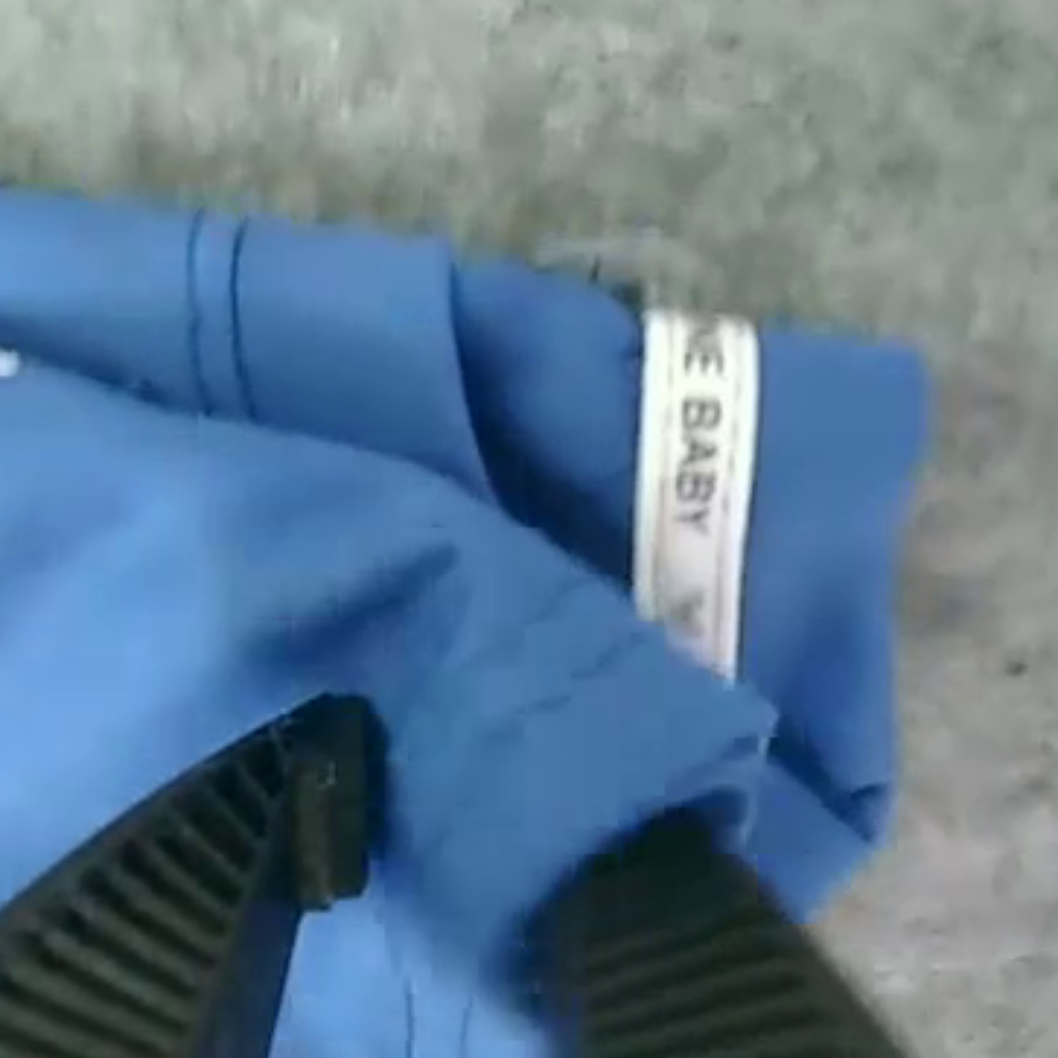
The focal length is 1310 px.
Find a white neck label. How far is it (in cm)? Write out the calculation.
Position in the image: (695, 485)
Endpoints: (638, 490), (751, 494)
Span in pixels = √((751 − 638)² + (494 − 490)²) = 113 px
Physical span ≈ 1.2 cm
Depth = focal length × physical span ÷ span in pixels = 1310 × 1.2 ÷ 113 = 13.9 cm
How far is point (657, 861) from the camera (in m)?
0.110
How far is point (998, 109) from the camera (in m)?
0.129
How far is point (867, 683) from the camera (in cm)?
13.0
